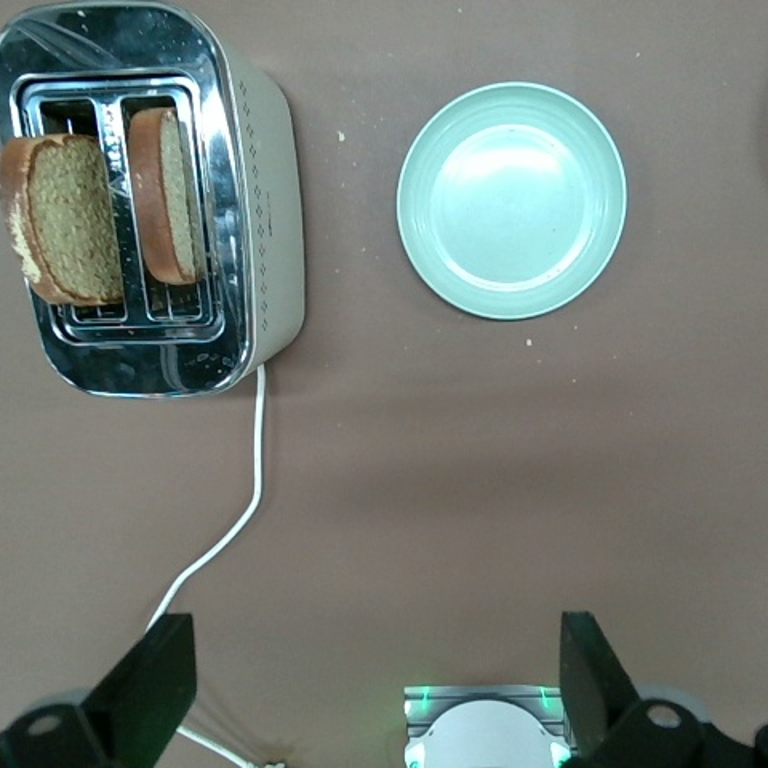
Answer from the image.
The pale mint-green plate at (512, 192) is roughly 19.8 centimetres across.
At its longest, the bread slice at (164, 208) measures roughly 10.3 centimetres.
